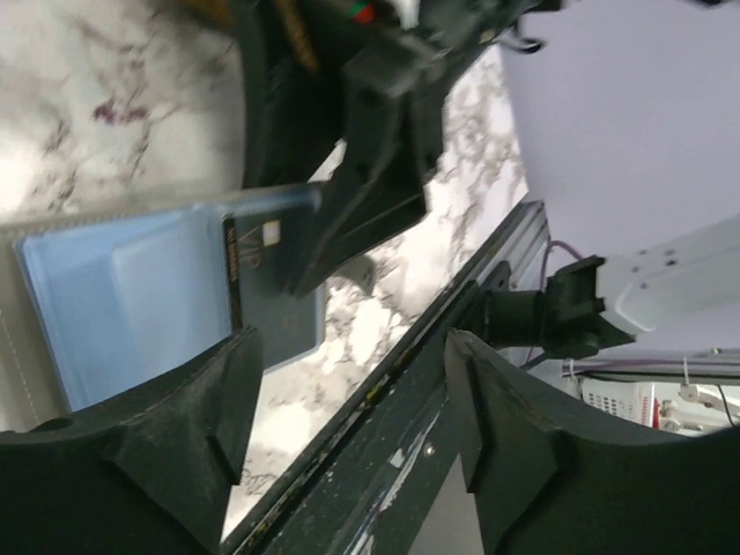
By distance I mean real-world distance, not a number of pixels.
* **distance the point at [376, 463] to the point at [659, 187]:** 570mm
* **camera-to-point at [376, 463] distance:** 344mm
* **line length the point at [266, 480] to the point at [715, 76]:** 675mm
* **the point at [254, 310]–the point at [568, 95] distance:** 605mm
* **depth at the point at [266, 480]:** 257mm
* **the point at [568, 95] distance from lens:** 641mm
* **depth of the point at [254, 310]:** 223mm
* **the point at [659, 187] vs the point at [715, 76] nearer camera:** The point at [715, 76]
